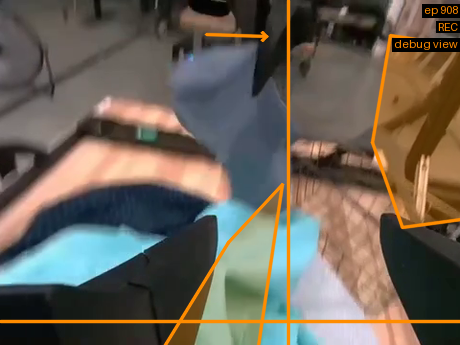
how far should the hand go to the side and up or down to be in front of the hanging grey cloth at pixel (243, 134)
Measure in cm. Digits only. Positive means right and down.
[-3.5, -0.1]
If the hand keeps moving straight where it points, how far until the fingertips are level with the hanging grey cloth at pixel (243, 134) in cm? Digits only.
15.1
